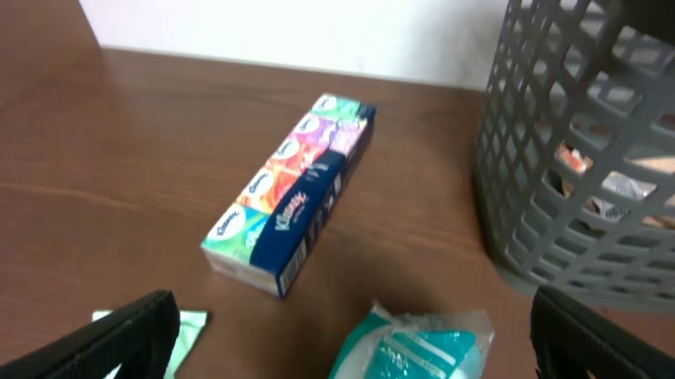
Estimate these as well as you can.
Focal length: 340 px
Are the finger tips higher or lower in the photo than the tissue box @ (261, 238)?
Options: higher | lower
lower
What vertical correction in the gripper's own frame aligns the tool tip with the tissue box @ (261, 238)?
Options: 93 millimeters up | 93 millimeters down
93 millimeters down
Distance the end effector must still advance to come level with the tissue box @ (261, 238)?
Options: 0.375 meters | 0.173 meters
0.173 meters
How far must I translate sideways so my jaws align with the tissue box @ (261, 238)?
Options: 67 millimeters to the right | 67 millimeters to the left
67 millimeters to the left
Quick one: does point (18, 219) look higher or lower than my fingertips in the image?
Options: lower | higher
higher
